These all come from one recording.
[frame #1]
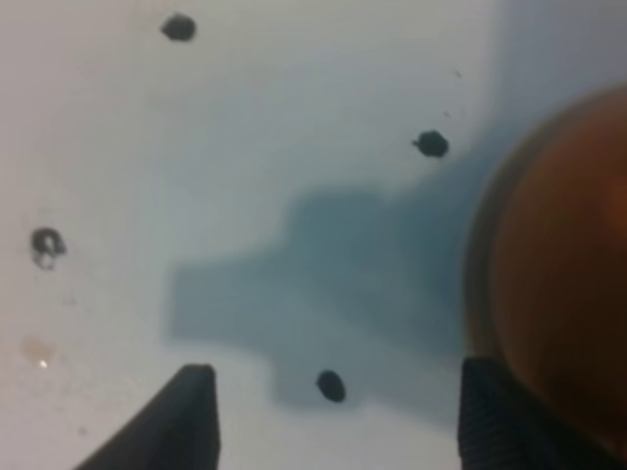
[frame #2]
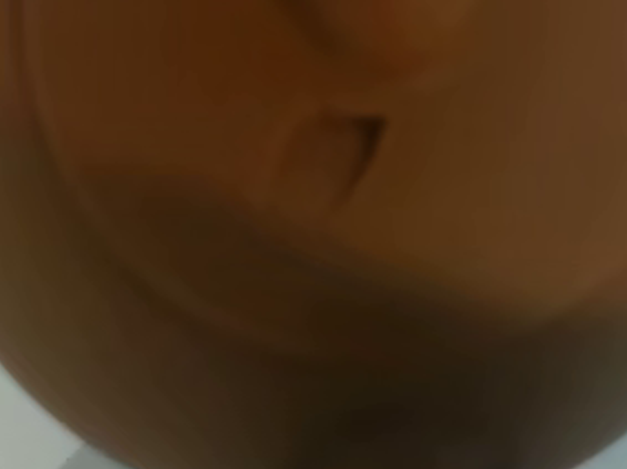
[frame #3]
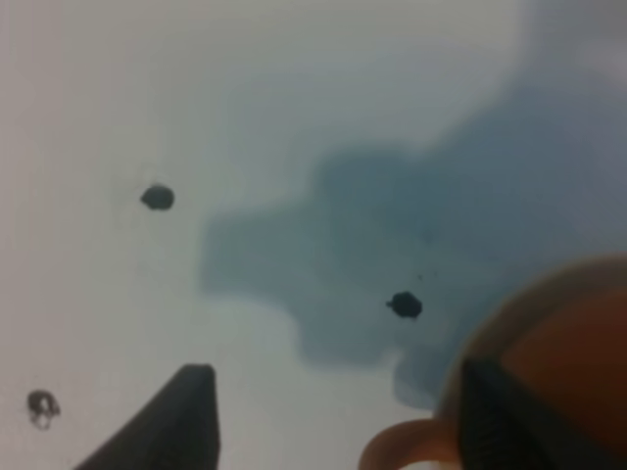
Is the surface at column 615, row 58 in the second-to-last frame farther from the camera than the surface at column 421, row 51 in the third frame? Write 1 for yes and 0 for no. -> 0
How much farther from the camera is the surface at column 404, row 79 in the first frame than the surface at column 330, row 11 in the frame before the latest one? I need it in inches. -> 1.7 in
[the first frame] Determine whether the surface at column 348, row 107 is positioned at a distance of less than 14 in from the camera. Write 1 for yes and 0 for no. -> 1
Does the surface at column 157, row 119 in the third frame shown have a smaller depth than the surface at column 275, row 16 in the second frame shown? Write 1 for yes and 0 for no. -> 0
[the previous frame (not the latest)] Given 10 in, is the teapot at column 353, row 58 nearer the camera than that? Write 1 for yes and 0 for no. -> 1
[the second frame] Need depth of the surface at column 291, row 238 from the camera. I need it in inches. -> 4.8 in
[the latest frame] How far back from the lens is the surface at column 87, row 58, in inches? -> 6.7 in
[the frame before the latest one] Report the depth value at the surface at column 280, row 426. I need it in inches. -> 4.9 in
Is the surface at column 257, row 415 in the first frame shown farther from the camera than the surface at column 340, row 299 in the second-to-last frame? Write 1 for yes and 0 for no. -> 1
